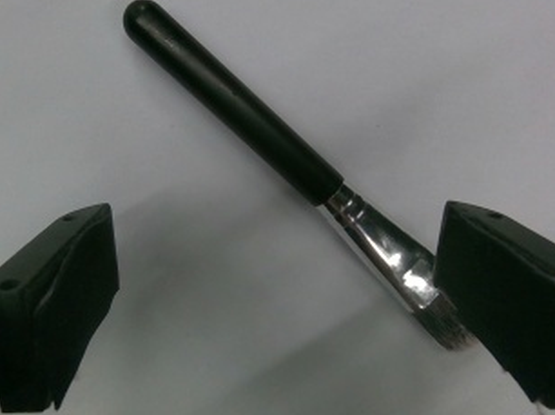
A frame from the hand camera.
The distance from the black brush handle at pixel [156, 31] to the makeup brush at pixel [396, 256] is 3.6 inches.
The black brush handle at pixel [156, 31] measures 0.4 inches across.
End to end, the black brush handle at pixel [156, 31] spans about 2.9 inches.
